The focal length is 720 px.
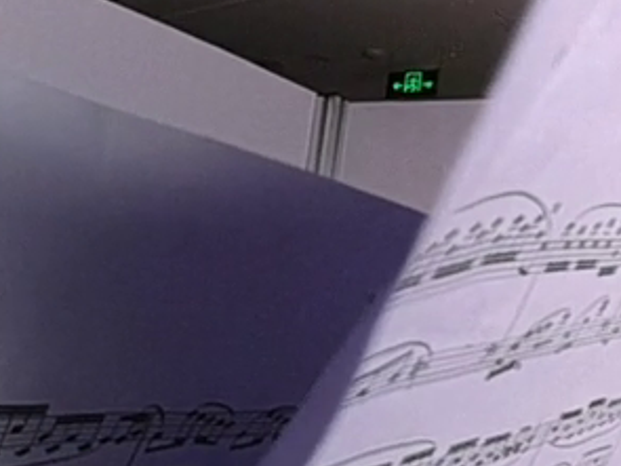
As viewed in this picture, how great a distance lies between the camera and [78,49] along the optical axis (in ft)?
2.025

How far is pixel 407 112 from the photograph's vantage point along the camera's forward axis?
83.4 cm

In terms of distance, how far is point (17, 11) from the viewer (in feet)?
1.848

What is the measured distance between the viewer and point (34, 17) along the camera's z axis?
577 mm

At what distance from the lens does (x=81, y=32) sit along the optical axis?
616 mm

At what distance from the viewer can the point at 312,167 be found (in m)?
0.880

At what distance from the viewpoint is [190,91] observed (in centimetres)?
72.5

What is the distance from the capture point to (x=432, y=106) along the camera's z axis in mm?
814

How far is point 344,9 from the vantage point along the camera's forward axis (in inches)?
125.77
